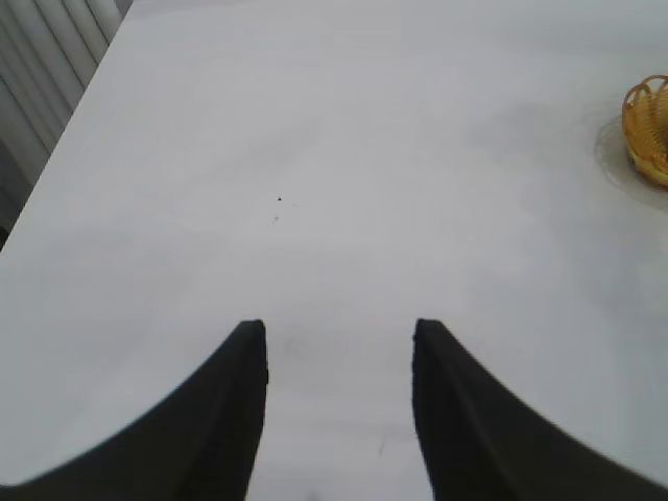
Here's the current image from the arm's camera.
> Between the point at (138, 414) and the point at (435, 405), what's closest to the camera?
The point at (435, 405).
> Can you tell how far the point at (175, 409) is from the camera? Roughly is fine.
8 centimetres.
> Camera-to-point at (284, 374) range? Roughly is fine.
36 centimetres.
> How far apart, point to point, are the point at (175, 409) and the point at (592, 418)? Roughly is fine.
33 centimetres.
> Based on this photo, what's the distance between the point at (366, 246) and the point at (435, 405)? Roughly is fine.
31 centimetres.
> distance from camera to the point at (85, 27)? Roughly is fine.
69 centimetres.
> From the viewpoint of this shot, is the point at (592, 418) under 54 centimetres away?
Yep.
